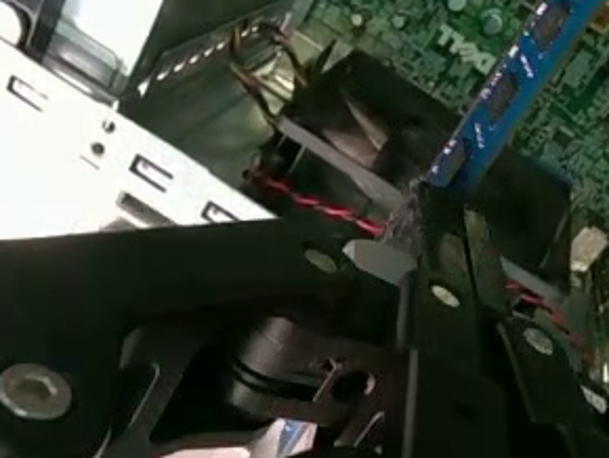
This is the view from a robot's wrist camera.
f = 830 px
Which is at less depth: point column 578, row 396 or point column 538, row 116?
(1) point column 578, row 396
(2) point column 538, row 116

1

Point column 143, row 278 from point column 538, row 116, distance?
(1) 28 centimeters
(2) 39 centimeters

1

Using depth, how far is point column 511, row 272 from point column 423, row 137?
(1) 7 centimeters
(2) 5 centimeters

1

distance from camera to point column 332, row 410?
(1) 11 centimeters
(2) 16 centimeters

1

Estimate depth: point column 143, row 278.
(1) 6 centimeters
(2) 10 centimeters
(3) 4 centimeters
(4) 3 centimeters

2

